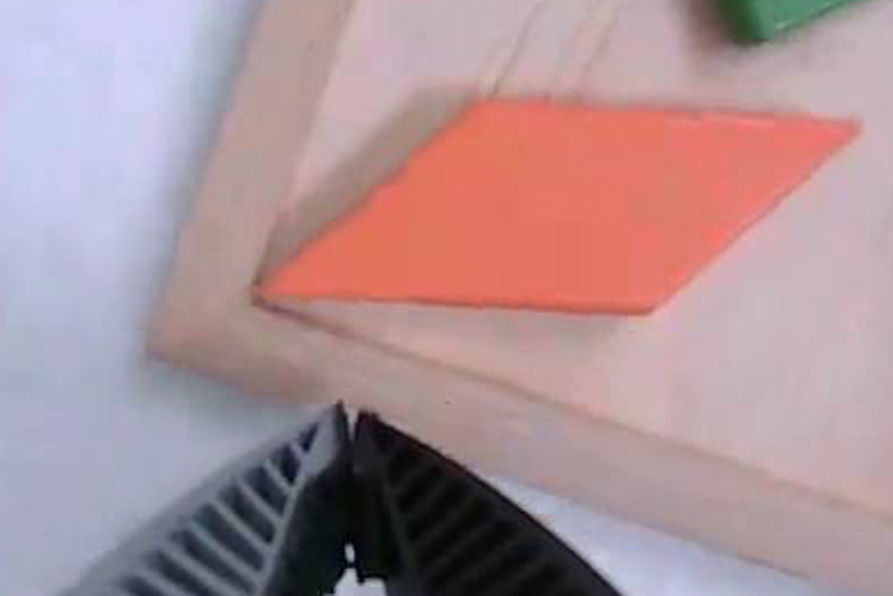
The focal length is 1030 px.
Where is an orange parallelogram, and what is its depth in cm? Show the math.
Position in the image: (556, 208)
Edge pixels: (554, 312), (564, 102)
Span in the image = √((564 − 554)² + (312 − 102)²) = 210 px
True span ≈ 2.7 cm
Depth = focal length × true span ÷ span in the image = 1030 × 2.7 ÷ 210 = 13.2 cm
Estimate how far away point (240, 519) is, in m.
0.108
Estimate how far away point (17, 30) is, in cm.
13.1
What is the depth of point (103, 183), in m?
0.133
